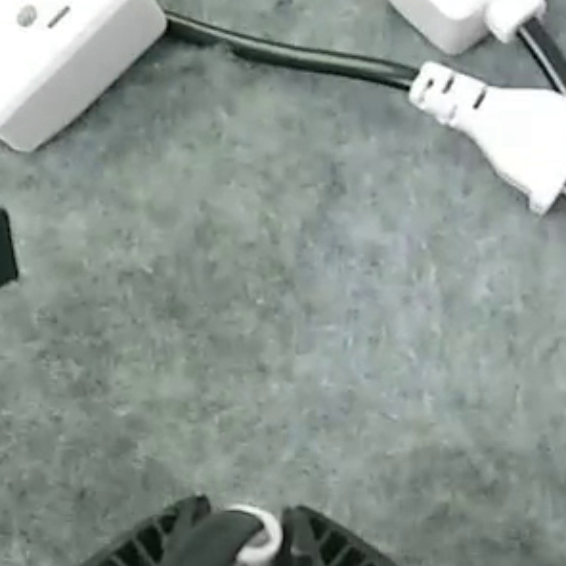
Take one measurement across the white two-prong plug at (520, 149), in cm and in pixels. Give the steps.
True size ≈ 2.0 cm
Endpoints: (512, 186), (534, 89)
Size in the image = sqrt((534 - 512)^2 + (186 - 89)^2) = 99 px
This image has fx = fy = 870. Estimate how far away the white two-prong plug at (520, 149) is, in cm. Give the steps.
Distance = focal length * true size / size in the image = 870 * 2.0 / 99 = 17.6 cm
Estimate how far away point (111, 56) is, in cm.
20.3
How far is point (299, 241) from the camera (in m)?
0.20
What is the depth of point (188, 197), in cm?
20.4
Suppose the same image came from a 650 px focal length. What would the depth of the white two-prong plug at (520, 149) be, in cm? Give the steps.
Distance = focal length * true size / size in the image = 650 * 2.0 / 99 = 13.1 cm
